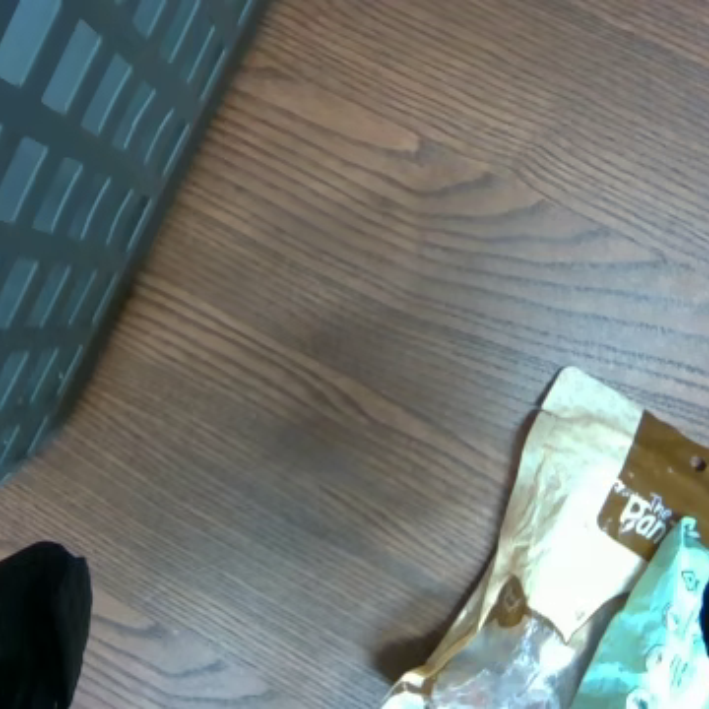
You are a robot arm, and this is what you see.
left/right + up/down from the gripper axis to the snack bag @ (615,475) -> Right by 4.1 inches; down by 4.1 inches.
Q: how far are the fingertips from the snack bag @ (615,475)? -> 8.7 inches.
